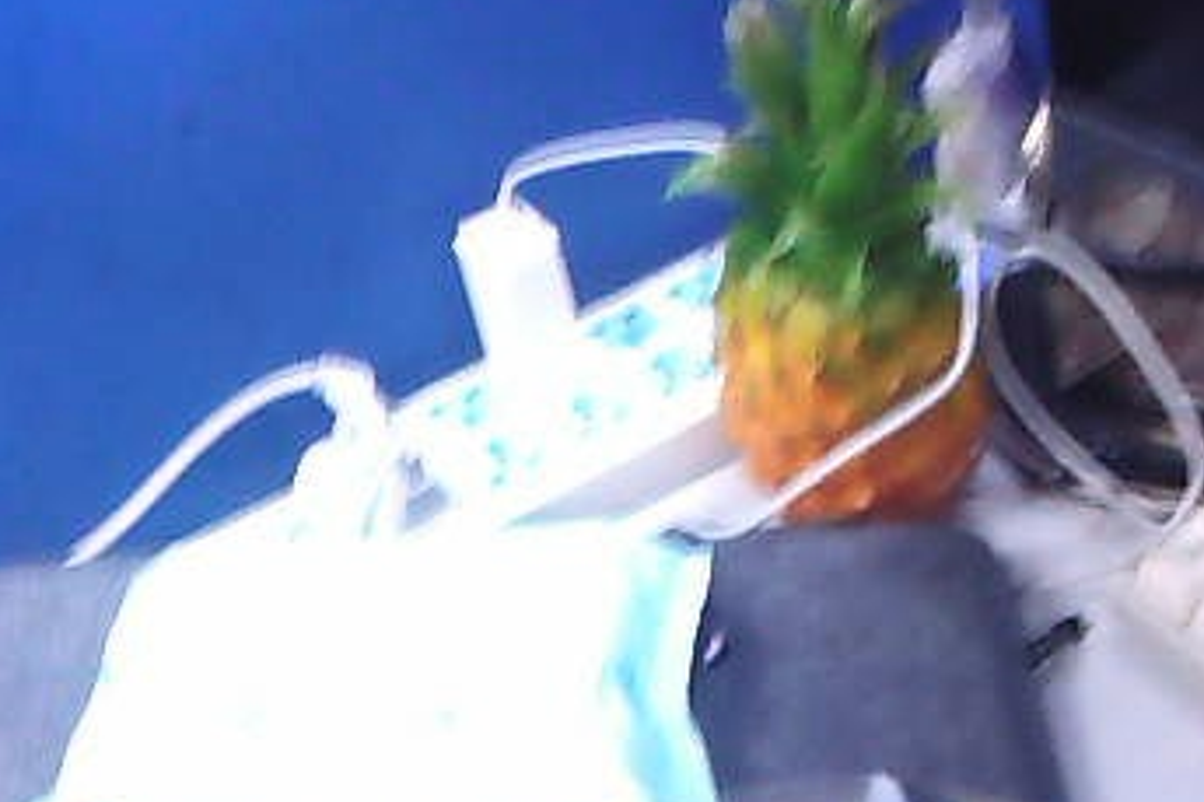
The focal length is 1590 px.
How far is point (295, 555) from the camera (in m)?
0.609
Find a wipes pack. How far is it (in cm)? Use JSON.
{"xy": [379, 751], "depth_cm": 52.0}
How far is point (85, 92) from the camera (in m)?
0.627
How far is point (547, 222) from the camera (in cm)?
73.6
